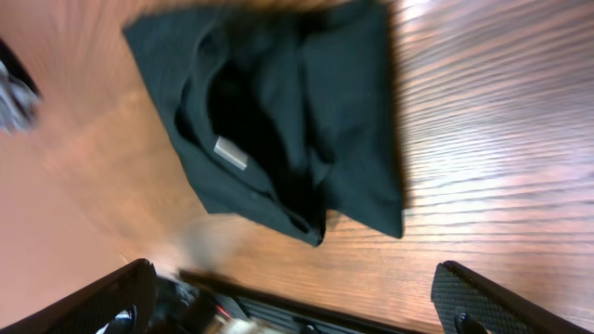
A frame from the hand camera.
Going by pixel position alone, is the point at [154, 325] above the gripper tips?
No.
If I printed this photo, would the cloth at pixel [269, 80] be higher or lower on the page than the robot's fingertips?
Higher.
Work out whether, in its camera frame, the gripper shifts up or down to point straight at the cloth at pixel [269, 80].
Up.
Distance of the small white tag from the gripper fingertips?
~4.8 inches.
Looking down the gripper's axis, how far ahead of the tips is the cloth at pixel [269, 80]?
~5.0 inches.
